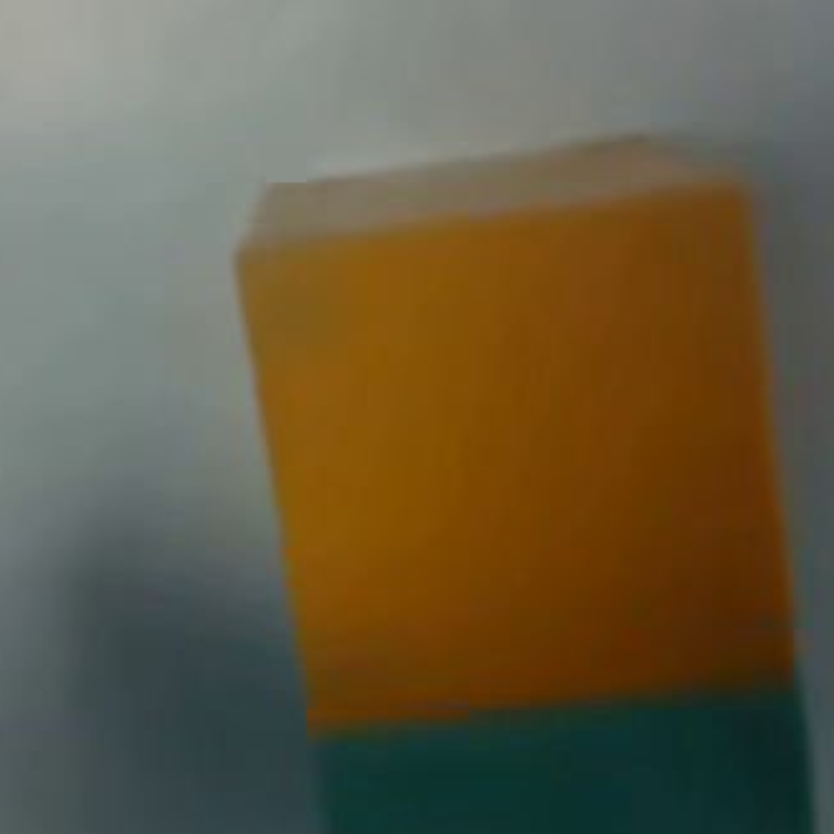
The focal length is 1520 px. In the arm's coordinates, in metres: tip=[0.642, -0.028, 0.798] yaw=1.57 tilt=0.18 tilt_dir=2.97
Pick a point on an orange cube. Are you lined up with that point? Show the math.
Orange cube: at (523, 447)
Spot straight below the gripper: (360, 746)
Error right in the picture ≈ 0.011 m
Error up in the picture ≈ 0.025 m
Picture right, in the arm's axes = (cos(yaw), sin(yaw)) = (cos(1.57), sin(1.57)) = (0.001, 1.000)
Picture up, in the arm's axes = (-sin(yaw), cos(yaw)) = (-1.000, 0.001)
Move = error right × picture right + error up × picture up = 0.011 × (0.001, 1.000) + 0.025 × (-1.000, 0.001) = (-0.025, 0.011) m
Target = tip + move = (0.642, -0.028) + (-0.025, 0.011) = (0.617, -0.017) m
Length of the move = √((-0.025)² + 0.011²) = 0.027 m
Lined up (within 0.02 m)? 0.027 ≥ 0.02, so no
